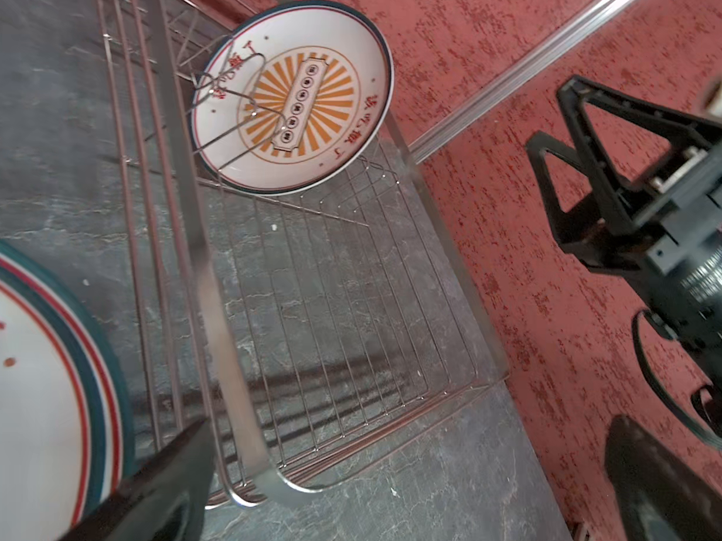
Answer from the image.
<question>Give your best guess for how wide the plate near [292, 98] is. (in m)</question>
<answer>0.175</answer>
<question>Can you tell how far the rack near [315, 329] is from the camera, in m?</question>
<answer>0.361</answer>
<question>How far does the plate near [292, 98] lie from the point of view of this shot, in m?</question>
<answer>0.343</answer>
